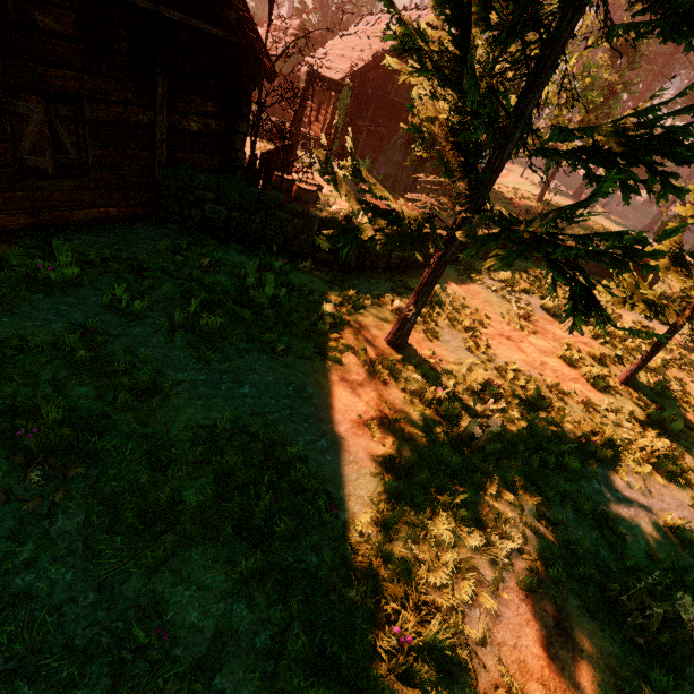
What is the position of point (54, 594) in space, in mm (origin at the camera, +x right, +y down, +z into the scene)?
(-2195, 1861, 2748)

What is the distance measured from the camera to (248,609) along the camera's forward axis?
3067mm

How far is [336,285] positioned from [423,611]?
6153 millimetres

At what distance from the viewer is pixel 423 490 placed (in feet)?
15.3

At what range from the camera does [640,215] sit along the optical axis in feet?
167

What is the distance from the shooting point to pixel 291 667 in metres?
2.92

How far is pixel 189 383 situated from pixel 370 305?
4.33 m

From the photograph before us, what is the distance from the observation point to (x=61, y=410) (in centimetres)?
358

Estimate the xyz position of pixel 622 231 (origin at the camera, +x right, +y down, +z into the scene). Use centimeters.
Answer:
(301, -126, 394)

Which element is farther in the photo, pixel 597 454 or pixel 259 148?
pixel 259 148

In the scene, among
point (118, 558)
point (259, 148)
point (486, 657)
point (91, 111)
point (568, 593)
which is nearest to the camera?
point (118, 558)

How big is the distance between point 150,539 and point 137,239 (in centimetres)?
602

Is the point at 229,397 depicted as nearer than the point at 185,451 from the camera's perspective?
No

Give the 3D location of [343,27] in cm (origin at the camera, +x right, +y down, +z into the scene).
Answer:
(-35, -3390, 3794)

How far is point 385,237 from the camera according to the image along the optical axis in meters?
4.51

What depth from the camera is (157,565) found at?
3.08 meters

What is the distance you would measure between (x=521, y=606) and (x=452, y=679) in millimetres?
1245

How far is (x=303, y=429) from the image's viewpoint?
4.70 m

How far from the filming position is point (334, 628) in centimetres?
322

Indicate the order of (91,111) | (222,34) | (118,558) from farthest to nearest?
1. (222,34)
2. (91,111)
3. (118,558)

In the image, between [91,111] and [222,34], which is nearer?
[91,111]

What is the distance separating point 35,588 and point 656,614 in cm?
577

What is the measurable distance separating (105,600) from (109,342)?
3.12 metres
